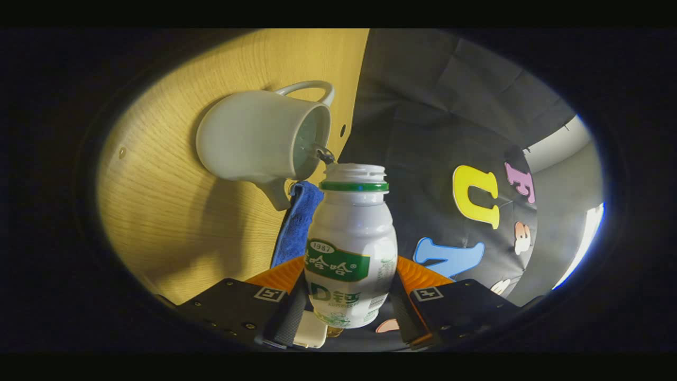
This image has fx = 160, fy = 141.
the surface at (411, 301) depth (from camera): 6.2 centimeters.
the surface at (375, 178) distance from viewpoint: 8.6 centimeters.
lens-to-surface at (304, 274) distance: 10.3 centimeters.
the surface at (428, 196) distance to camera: 55.1 centimeters.
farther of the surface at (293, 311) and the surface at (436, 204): The surface at (436, 204).
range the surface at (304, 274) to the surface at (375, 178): 8.8 centimeters.
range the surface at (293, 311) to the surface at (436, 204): 62.7 centimeters.
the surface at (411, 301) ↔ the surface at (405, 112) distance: 73.4 centimeters.
